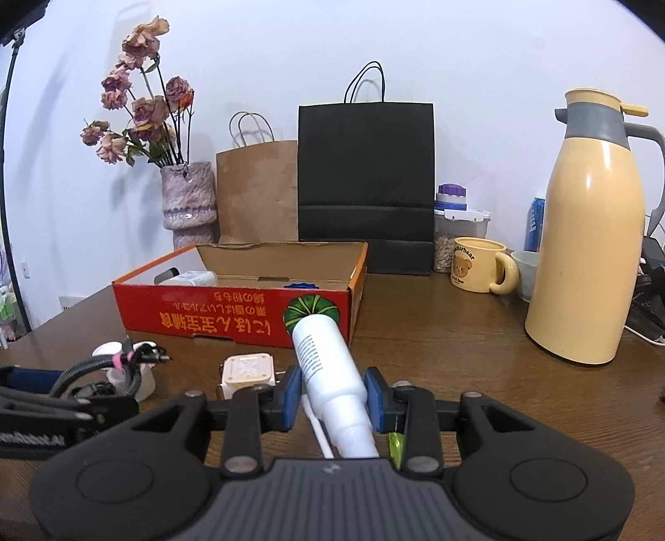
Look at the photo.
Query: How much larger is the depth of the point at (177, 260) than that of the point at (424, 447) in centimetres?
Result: 43.3 cm
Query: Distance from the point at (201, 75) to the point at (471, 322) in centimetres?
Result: 83.1 cm
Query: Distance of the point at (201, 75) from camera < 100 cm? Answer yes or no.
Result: yes
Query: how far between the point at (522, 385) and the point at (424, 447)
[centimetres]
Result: 25.7 cm
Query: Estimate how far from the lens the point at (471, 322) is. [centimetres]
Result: 38.4 cm
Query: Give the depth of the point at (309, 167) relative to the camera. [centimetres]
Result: 54.3 cm
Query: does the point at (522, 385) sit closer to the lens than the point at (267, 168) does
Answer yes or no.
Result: yes
